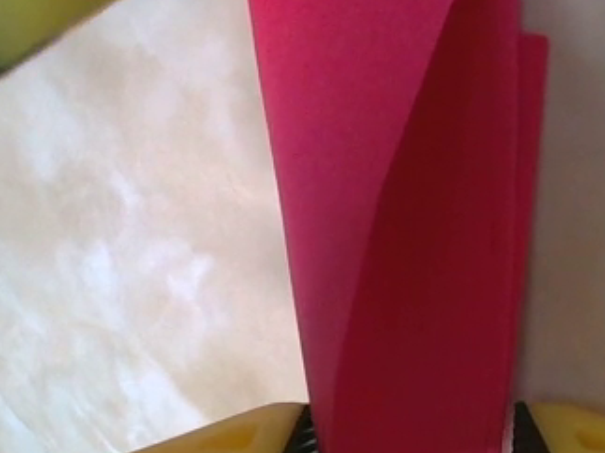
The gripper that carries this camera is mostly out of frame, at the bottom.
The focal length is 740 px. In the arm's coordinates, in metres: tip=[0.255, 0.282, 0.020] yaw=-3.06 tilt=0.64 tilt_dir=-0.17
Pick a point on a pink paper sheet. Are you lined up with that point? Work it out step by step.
Pink paper sheet: at (401, 72)
Where the gripper would land if it went straight down: (439, 417)
Gap right in the image ≈ -0.005 m
Gap up in the image ≈ 0.046 m
Image right, in the arm's axes = (cos(yaw), sin(yaw)) = (cos(-3.06), sin(-3.06)) = (-0.997, -0.082)
Image up, in the arm's axes = (-sin(yaw), cos(yaw)) = (0.082, -0.997)
Move = gap right × image right + gap up × image up = -0.005 × (-0.997, -0.082) + 0.046 × (0.082, -0.997) = (0.009, -0.045) m
Target = tip + move = (0.255, 0.282) + (0.009, -0.045) = (0.264, 0.237) m
Length of the move = √(0.009² + (-0.045)²) = 0.046 m
Lined up (within 0.02 m)? 0.046 ≥ 0.02, so no
